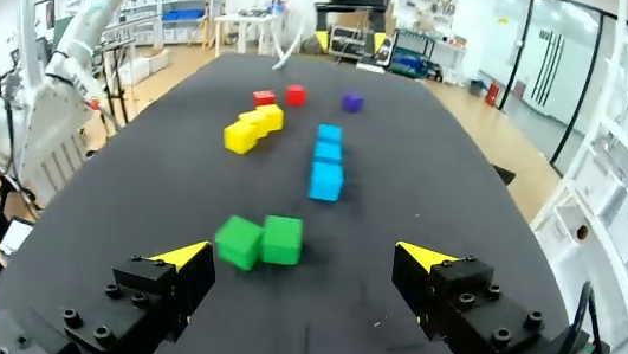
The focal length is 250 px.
width across the blue cube @ x=327, y=178 - 3.3 cm
the blue cube @ x=327, y=178 z-depth - 26.6 cm
the red cube @ x=296, y=92 compared to the green cube @ x=283, y=232, nearer - the green cube
